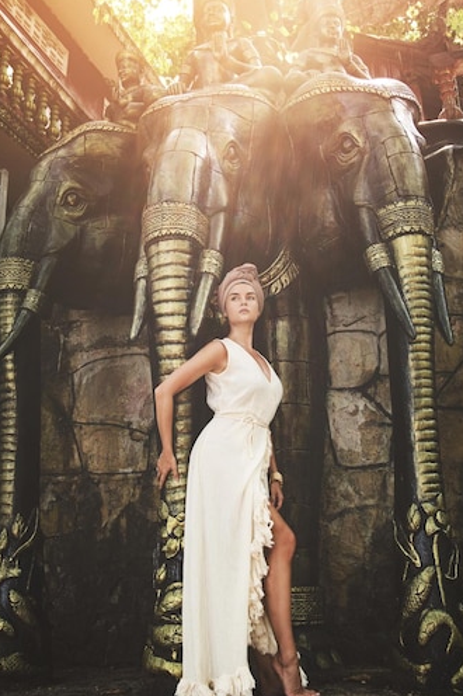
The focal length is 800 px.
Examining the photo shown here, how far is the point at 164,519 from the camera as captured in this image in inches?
140

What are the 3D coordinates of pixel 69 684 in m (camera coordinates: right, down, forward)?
(-0.73, 1.51, 3.65)

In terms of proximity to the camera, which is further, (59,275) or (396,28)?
(396,28)

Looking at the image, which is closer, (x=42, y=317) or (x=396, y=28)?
(x=42, y=317)

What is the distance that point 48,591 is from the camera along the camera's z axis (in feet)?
13.9

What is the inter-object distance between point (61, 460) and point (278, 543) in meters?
1.63

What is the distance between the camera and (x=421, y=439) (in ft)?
11.7

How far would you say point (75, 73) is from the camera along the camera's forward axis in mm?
8656

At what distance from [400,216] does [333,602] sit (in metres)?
1.92

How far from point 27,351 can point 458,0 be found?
1006 cm

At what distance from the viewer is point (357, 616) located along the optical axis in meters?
3.96

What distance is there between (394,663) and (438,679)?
0.24 m

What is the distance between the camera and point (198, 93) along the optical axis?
4200mm

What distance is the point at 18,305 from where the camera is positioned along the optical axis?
13.7 feet

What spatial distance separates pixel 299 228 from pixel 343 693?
2232 mm

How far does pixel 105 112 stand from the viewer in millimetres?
4887

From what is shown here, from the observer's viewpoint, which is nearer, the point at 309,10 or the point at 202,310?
the point at 202,310

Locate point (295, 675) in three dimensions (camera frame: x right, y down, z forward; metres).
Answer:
(0.25, 1.27, 3.15)

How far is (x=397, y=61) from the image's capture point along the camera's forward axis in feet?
32.2

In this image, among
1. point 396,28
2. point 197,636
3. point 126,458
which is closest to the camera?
point 197,636

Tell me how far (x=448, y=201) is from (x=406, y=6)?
9132 millimetres

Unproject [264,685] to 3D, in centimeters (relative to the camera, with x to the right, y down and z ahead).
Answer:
(13, 131, 315)

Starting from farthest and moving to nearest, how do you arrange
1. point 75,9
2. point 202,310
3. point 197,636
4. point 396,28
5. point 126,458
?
point 396,28 > point 75,9 > point 126,458 > point 202,310 > point 197,636
